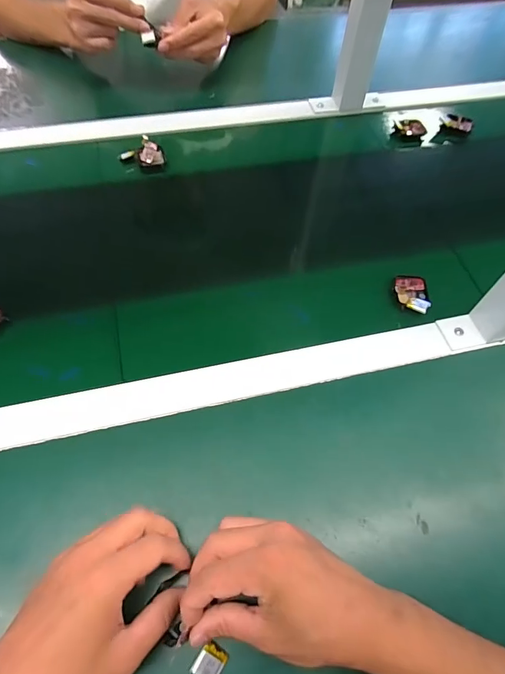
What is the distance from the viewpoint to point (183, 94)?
68.9 cm

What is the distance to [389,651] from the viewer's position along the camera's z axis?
219 mm

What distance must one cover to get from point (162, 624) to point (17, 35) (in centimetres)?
90.0

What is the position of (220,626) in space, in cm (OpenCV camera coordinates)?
(-2.1, 18.8, 24.2)

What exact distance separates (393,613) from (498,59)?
992 mm

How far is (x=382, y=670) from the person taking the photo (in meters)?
0.218

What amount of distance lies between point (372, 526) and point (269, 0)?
89.7 cm

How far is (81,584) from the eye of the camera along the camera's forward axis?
22.5 cm

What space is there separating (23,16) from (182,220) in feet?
1.299

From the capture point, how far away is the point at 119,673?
22.0cm

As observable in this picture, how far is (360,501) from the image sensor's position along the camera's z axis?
333mm

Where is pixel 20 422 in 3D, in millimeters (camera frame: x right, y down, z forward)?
(-211, 79, 352)

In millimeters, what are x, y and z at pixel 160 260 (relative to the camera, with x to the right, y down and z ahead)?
(-199, -161, 867)

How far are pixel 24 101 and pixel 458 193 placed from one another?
2.156 feet

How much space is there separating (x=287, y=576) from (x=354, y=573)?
0.168ft

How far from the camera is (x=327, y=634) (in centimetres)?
22.0

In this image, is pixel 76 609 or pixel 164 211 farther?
pixel 164 211

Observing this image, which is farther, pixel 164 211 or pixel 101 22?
pixel 164 211

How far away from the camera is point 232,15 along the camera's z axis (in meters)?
0.665

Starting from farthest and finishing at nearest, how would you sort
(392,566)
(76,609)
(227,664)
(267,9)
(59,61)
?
(267,9) > (59,61) > (392,566) > (227,664) > (76,609)

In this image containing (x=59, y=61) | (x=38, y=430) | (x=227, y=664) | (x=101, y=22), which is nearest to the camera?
(x=227, y=664)

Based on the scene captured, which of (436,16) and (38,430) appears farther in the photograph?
(436,16)

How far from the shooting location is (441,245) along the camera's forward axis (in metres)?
0.509
